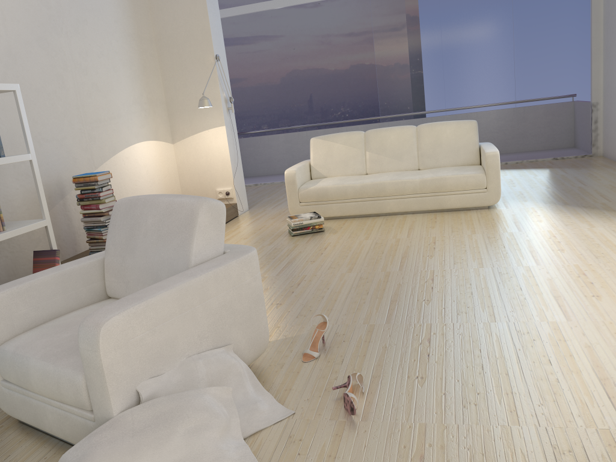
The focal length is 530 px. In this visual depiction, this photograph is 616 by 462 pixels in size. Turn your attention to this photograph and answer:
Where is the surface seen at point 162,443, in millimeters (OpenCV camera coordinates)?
(-469, 682, 1715)

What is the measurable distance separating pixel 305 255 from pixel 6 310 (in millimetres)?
2465

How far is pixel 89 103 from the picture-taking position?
197 inches

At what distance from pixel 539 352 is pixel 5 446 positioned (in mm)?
2271

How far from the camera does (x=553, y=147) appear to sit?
7.86 metres

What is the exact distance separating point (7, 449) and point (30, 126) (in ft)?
9.62

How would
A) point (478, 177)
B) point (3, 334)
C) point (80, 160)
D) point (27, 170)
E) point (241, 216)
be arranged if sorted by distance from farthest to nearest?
1. point (241, 216)
2. point (478, 177)
3. point (80, 160)
4. point (27, 170)
5. point (3, 334)

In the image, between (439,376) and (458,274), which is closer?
(439,376)

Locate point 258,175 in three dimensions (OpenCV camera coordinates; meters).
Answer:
(-0.94, -1.05, 10.21)

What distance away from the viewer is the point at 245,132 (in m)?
10.1

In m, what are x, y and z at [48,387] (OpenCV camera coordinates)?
(-0.96, 0.58, 1.98)

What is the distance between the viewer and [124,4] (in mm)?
5645

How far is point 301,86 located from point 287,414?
1214cm

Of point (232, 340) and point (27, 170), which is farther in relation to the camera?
point (27, 170)

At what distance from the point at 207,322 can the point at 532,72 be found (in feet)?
23.4

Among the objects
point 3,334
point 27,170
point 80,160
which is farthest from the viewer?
point 80,160

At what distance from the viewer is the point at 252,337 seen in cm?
239

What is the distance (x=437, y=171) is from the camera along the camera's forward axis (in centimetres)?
546

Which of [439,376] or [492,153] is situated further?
[492,153]

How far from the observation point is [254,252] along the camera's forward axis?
2.41 metres

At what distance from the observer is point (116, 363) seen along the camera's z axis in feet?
5.89

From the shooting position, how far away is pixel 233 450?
182 cm

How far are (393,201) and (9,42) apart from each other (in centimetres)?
362
